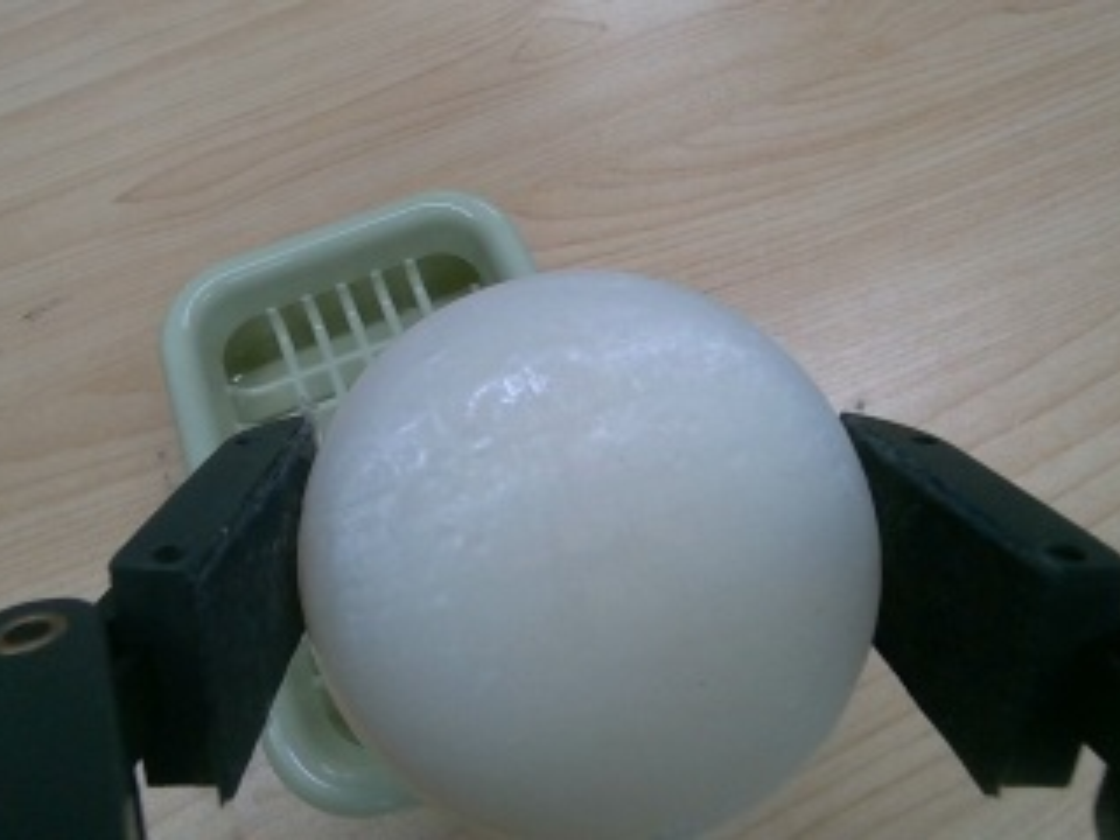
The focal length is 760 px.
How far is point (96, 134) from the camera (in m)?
0.228
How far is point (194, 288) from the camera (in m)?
0.172
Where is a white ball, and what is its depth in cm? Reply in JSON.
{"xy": [589, 547], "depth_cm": 7.3}
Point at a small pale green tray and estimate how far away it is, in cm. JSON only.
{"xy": [285, 320], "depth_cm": 18.3}
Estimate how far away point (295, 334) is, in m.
0.184
